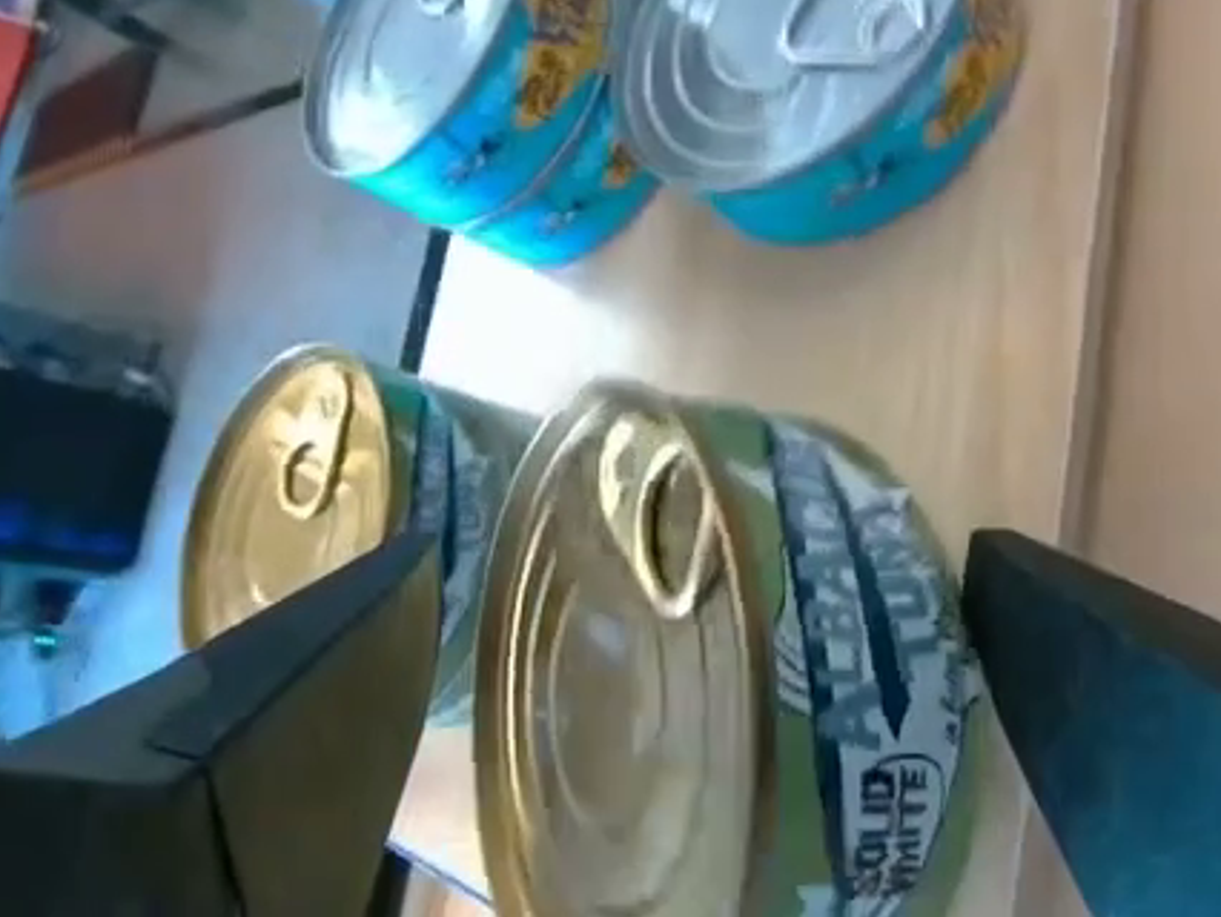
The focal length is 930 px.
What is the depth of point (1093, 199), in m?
0.173
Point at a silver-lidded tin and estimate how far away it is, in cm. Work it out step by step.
Position in the image: (826, 38)
Endpoints: (617, 67), (1016, 67)
Size in the image = 1016 - 617 = 399 px
Physical size ≈ 8.6 cm
Distance = focal length * physical size / size in the image = 930 * 8.6 / 399 = 20.0 cm
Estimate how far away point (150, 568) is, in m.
2.305
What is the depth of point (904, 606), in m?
0.137
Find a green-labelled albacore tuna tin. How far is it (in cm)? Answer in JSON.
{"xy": [729, 680], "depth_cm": 12.2}
